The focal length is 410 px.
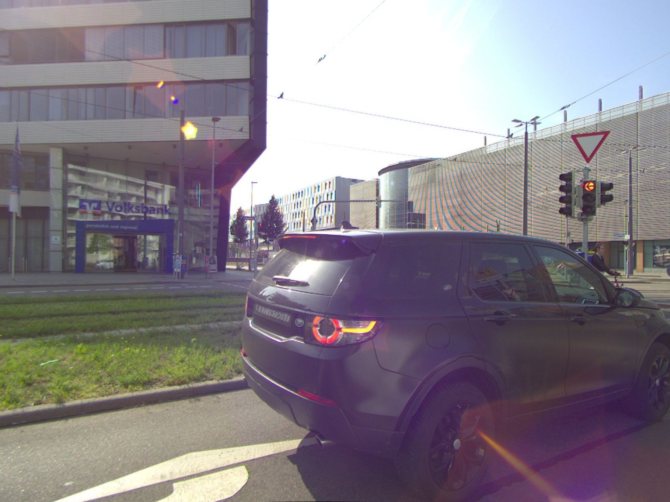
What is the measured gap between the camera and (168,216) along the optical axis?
30465 mm

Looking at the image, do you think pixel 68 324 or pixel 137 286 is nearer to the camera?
pixel 68 324

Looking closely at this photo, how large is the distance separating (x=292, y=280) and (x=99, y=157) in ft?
111

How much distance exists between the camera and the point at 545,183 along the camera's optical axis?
7112 cm

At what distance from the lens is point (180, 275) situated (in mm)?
22170

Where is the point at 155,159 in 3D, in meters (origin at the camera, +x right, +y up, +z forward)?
(-13.95, 6.83, 31.52)

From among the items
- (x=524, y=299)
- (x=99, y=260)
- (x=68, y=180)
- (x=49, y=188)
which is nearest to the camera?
(x=524, y=299)

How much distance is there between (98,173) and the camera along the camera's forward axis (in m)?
30.6

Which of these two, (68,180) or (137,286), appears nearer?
(137,286)

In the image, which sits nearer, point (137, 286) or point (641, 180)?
point (137, 286)

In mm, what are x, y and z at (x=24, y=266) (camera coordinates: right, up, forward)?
(-20448, -996, 26360)

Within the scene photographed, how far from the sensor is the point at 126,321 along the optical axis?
7671 millimetres

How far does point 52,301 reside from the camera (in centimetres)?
1072

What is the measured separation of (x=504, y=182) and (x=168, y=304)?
78190mm

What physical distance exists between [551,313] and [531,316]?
251 millimetres

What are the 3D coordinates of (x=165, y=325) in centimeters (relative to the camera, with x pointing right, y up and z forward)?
(-314, -132, 752)

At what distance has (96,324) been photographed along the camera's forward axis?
7170 millimetres

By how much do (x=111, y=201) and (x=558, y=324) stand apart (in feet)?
110

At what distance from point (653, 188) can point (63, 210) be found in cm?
6908

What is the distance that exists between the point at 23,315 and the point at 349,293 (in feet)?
29.6

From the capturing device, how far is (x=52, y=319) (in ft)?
25.7

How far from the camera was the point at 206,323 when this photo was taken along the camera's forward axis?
25.0 feet

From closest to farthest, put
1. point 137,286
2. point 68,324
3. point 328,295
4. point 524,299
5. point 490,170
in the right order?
point 328,295
point 524,299
point 68,324
point 137,286
point 490,170
